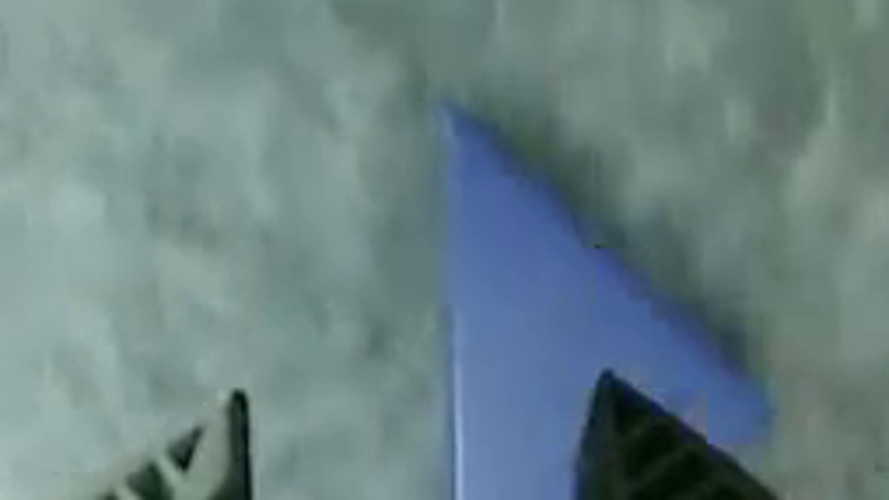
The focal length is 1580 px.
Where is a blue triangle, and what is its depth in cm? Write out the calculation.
Position in the image: (547, 316)
Endpoints: (451, 398), (763, 392)
Span in the image = sqrt((763 - 451)^2 + (398 - 392)^2) = 312 px
Actual span: about 3.3 cm
Distance = focal length * actual span / span in the image = 1580 * 3.3 / 312 = 16.7 cm
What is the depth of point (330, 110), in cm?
16.8
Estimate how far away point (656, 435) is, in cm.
12.3
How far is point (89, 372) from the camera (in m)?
0.176
